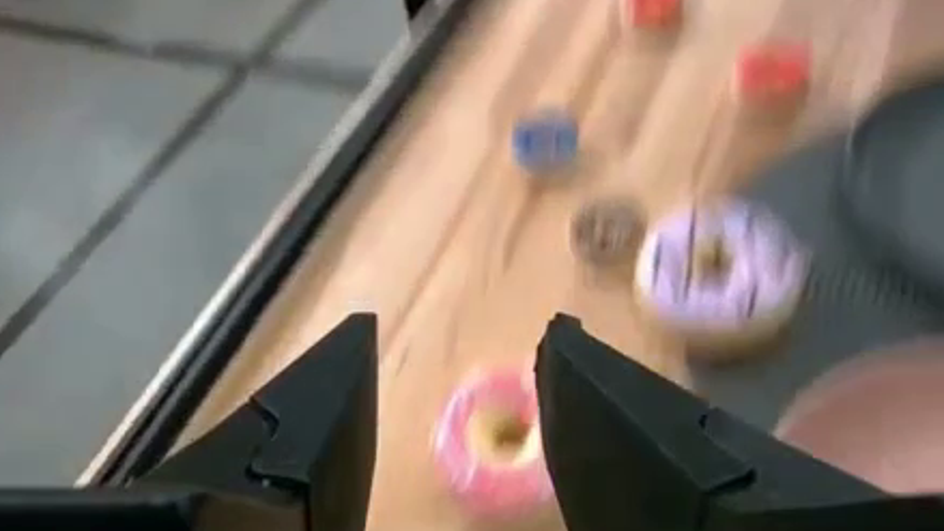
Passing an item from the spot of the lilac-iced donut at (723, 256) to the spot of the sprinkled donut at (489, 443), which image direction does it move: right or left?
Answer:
Left.
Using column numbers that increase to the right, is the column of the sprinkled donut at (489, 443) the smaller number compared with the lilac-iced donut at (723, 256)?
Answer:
Yes.
